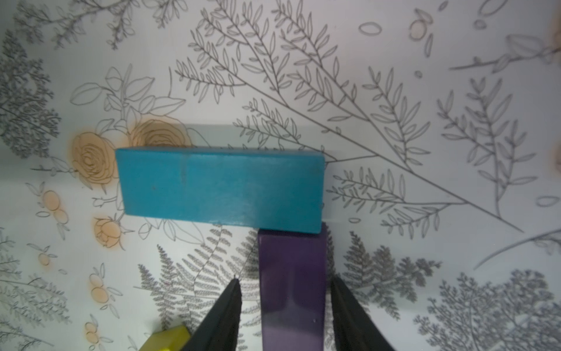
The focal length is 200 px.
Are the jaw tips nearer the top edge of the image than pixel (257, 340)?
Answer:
Yes.
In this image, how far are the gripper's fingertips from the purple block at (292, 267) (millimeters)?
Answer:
Around 22 millimeters, I'd say.
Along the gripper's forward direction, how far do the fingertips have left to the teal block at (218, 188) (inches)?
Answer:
0.3 inches.
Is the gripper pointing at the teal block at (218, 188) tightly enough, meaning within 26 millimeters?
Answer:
no
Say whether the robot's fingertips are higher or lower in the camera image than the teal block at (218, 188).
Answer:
The robot's fingertips are lower in the camera image.
